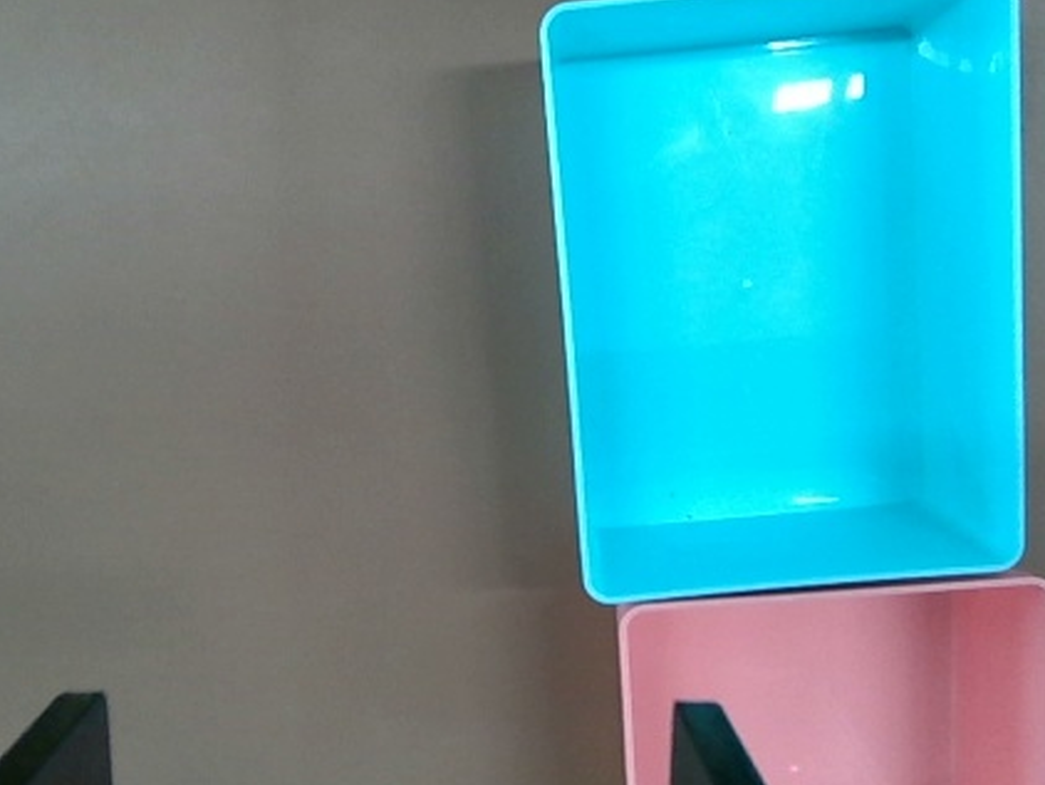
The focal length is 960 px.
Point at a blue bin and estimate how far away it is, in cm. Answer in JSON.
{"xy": [788, 157], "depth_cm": 59.0}
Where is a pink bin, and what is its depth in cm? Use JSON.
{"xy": [892, 709], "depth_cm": 63.5}
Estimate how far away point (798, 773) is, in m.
0.64
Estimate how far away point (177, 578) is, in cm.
63.9
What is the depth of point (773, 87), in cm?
58.4
